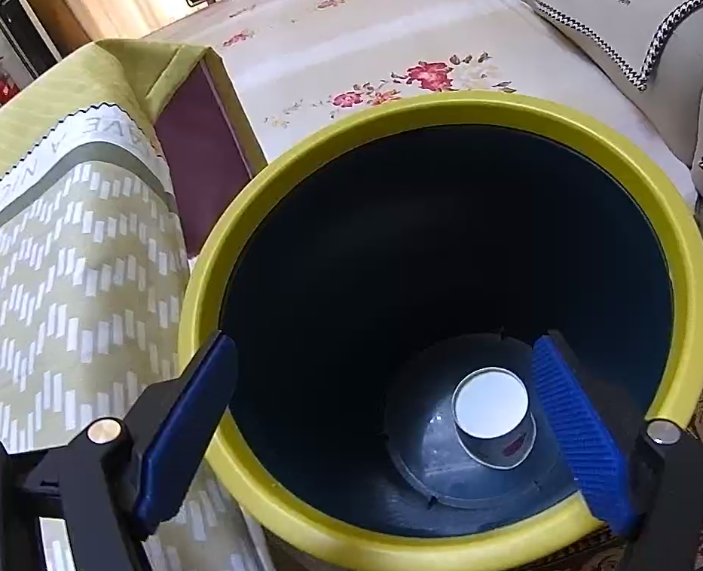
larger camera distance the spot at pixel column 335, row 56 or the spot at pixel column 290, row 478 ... the spot at pixel column 335, row 56
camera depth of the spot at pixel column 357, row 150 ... 25.1 centimeters
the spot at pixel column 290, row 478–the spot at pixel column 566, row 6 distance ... 104.1 centimeters
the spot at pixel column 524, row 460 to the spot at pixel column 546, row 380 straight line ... 25.5 centimeters
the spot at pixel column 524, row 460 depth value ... 31.8 centimeters
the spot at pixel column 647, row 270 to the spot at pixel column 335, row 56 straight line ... 123.8 centimeters
